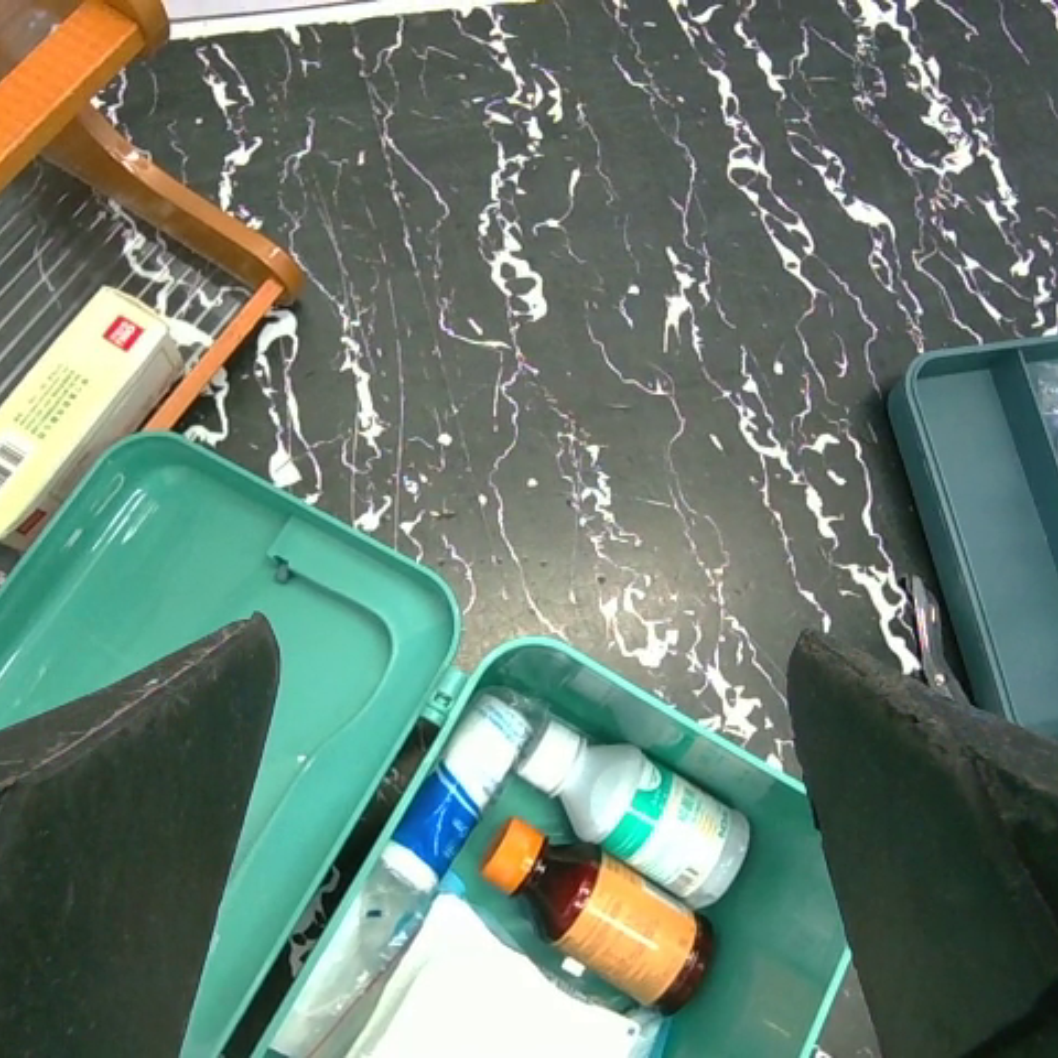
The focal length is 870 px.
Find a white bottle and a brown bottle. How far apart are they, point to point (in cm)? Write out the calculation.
White bottle: at (629, 805), depth: about 36.0 cm
Brown bottle: at (633, 935), depth: about 34.7 cm
Offset in the image plane: about 4.9 cm
Depth offset = 36.0 - 34.7 = 1.3 cm
Total distance = sqrt(offset in the image plane^2 + depth offset^2) = sqrt(4.9^2 + 1.3^2) = 5.1 cm
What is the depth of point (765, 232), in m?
0.494
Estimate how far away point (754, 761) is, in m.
0.293
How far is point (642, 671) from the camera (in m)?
0.422
